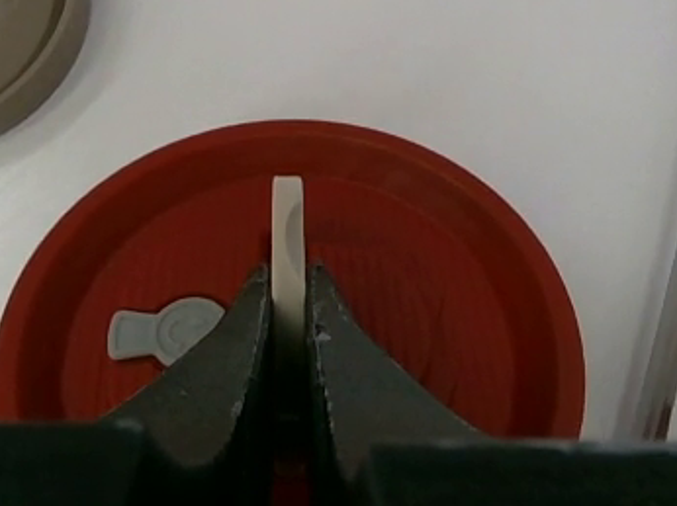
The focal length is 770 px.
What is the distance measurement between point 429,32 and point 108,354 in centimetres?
16.9

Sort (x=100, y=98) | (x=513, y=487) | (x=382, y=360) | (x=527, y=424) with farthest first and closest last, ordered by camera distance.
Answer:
(x=100, y=98) → (x=527, y=424) → (x=382, y=360) → (x=513, y=487)

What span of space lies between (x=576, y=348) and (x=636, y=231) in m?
0.10

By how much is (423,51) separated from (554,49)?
47 millimetres

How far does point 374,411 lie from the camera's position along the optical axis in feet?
0.29

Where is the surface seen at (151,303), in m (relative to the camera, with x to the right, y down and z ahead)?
(-0.042, 0.011, 0.172)

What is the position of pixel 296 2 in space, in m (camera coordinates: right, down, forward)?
(-0.015, -0.092, 0.274)

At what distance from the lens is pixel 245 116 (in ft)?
0.86

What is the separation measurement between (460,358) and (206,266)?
0.06 meters

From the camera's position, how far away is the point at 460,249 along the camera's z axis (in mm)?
186

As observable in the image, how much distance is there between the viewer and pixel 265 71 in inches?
10.52

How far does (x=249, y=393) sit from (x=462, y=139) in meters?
0.19

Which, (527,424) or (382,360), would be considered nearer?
(382,360)

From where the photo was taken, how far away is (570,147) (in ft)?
0.87

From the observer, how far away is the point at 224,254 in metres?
0.17

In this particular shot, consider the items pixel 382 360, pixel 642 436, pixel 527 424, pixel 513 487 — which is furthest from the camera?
pixel 642 436

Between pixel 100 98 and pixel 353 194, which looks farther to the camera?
pixel 100 98

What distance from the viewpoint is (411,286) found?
181 mm

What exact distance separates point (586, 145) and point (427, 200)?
0.347 feet

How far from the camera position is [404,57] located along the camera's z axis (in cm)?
27.0

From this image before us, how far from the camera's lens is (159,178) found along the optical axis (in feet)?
0.57

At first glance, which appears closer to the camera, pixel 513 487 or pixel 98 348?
pixel 513 487

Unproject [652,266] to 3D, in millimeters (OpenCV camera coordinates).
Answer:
(102, 4, 255)
